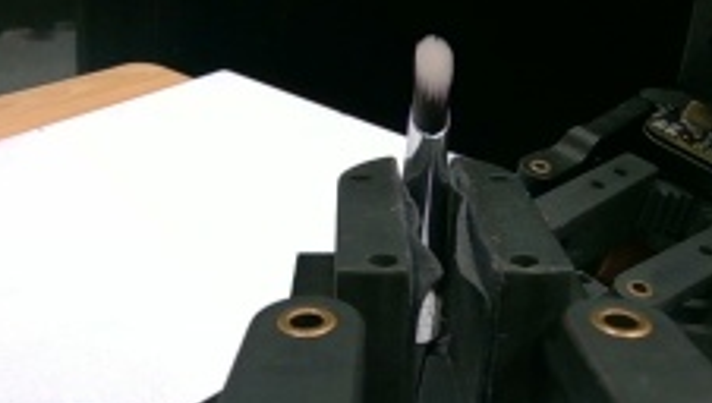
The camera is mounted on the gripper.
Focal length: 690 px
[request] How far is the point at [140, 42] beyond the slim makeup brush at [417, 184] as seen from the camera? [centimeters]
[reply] 132.9 cm
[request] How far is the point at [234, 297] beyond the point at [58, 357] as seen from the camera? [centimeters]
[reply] 5.7 cm
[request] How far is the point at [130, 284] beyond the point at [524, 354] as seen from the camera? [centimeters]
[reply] 26.0 cm
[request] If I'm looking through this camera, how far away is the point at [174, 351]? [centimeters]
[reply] 30.8 cm
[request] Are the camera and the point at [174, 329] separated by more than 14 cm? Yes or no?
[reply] yes
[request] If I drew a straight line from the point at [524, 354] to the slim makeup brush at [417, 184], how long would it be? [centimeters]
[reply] 3.7 cm
